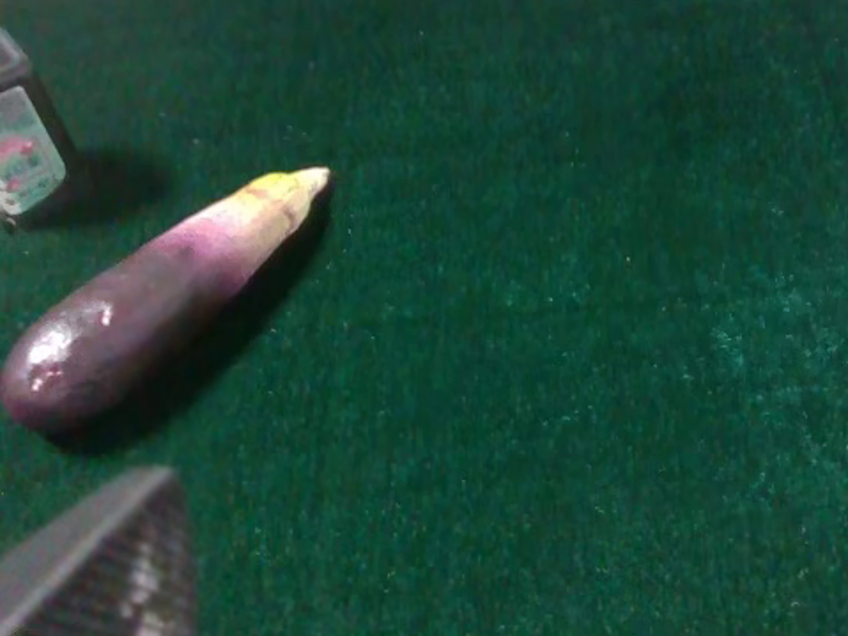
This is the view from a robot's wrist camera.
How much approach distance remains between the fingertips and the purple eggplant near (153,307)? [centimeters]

30.2 cm

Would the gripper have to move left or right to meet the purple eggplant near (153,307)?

Left

